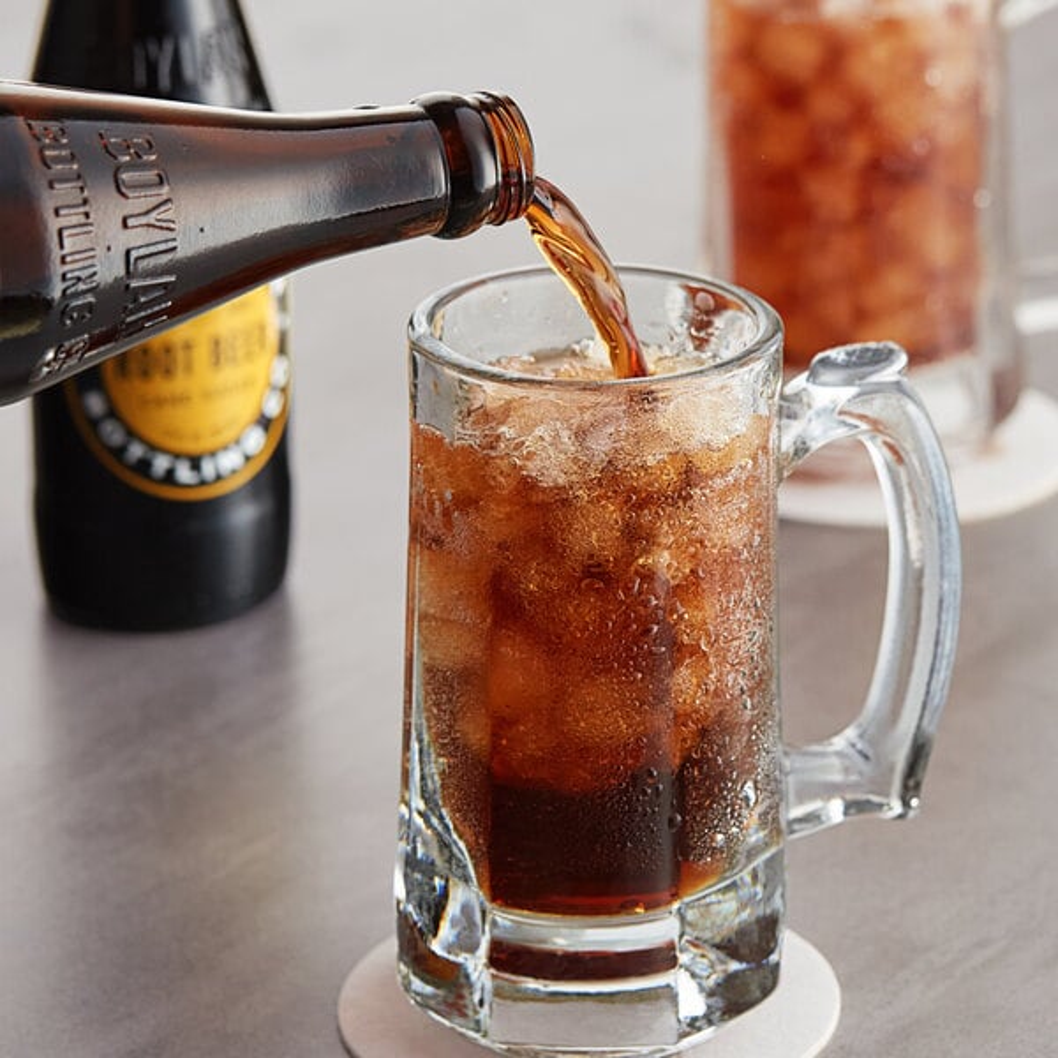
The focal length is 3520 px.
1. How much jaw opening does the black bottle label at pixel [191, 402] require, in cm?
approx. 5.5 centimetres
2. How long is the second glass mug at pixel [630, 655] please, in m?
approx. 0.155 metres
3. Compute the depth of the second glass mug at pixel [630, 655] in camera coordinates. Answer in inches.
approx. 26.8 inches
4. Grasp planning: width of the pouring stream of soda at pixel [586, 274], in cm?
approx. 1.0 centimetres
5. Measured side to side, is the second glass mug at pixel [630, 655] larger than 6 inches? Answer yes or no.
no
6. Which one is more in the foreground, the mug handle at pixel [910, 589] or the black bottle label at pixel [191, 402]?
the mug handle
